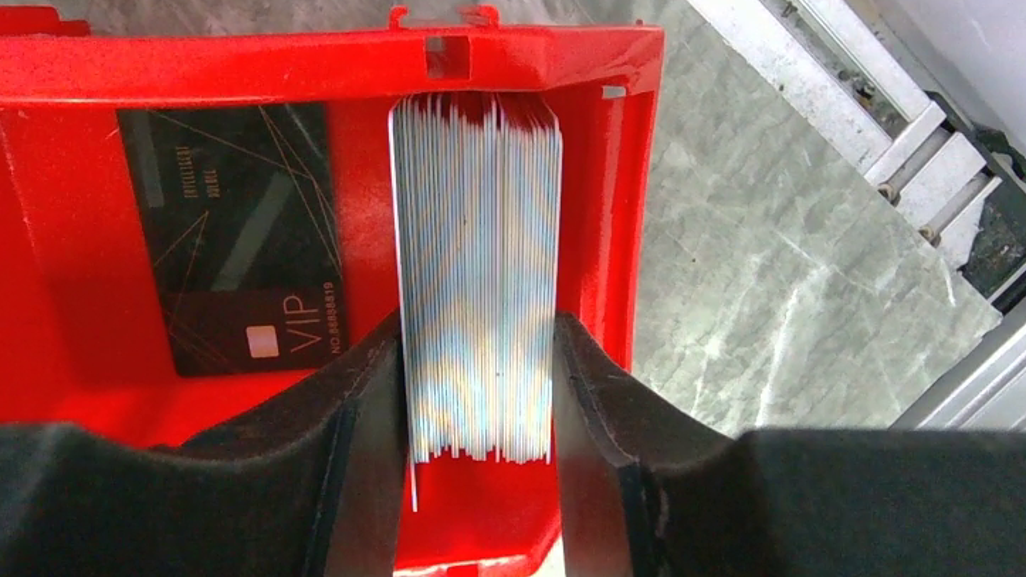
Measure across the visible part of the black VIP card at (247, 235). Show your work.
True span ≈ 5.3 cm
Endpoints: (148, 247), (336, 226)
Apparent span = √((336 − 148)² + (247 − 226)²) = 189 px
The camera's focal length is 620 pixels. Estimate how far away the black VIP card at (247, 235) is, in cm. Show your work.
Depth = focal length × true span / apparent span = 620 × 5.3 / 189 = 17.4 cm
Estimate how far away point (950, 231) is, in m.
0.246
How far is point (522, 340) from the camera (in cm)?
13.5
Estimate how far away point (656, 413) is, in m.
0.083
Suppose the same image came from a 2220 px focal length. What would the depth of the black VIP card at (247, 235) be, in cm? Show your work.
Depth = focal length × true span / apparent span = 2220 × 5.3 / 189 = 62.3 cm
